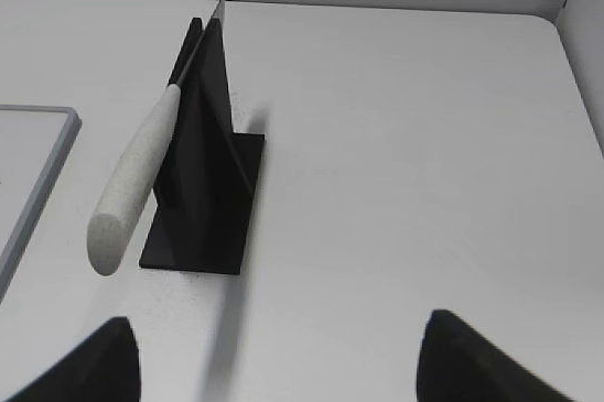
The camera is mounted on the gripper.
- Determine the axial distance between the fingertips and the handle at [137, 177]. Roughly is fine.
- 17cm.
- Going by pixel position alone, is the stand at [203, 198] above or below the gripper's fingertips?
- Above.
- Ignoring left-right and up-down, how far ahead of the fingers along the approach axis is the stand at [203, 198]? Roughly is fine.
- 28cm.
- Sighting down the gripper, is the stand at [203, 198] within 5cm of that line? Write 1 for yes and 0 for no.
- 0
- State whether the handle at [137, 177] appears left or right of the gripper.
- Left.
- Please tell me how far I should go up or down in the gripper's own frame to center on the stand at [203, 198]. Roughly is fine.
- 6cm down.
